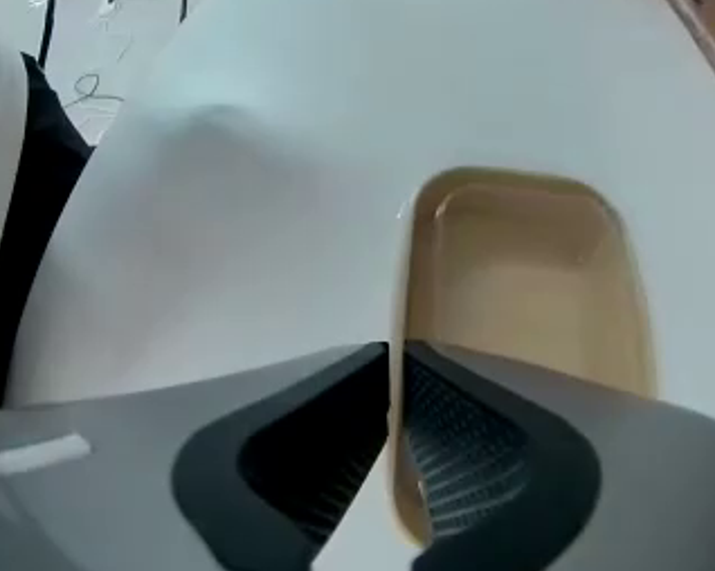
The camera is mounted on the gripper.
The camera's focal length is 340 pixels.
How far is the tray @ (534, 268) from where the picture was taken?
about 175 mm

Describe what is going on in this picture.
A gripper with dark, ridged finger pads is closed around one side wall of a tan, rounded rectangular container. The container is over a smooth white surface, and some thin dark cables can be seen in the top left corner.

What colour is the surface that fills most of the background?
White

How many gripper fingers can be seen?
There are two gripper fingers.

